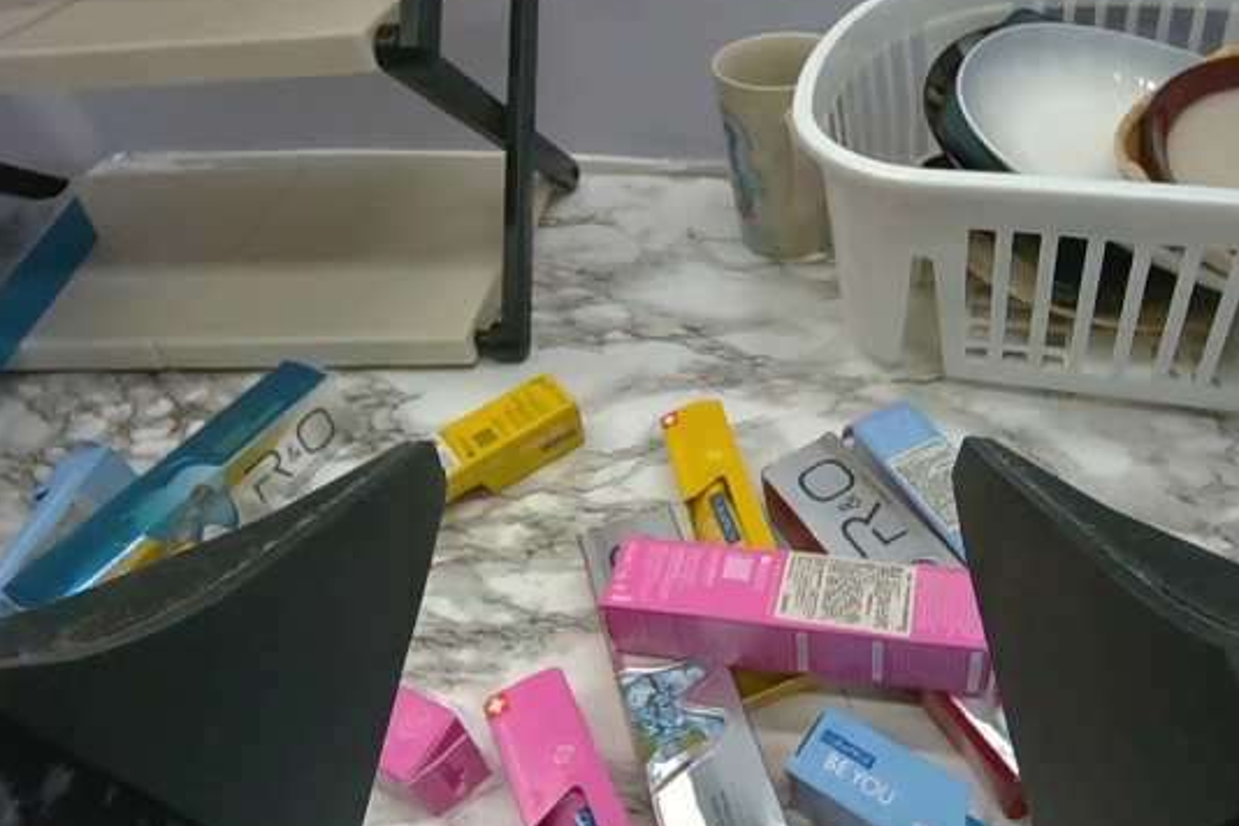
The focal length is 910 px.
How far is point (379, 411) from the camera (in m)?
0.589
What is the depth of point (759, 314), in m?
0.631
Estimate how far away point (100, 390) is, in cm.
63.4
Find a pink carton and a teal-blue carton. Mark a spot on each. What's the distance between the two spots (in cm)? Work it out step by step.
Pink carton: pixel (732, 604), depth ≈ 37.1 cm
Teal-blue carton: pixel (859, 787), depth ≈ 34.6 cm
Difference across the image ≈ 8.0 cm
Depth difference = 37.1 − 34.6 = 2.5 cm
Straight-line distance = √(difference across the image² + depth difference²) = √(8.0² + 2.5²) = 8.4 cm
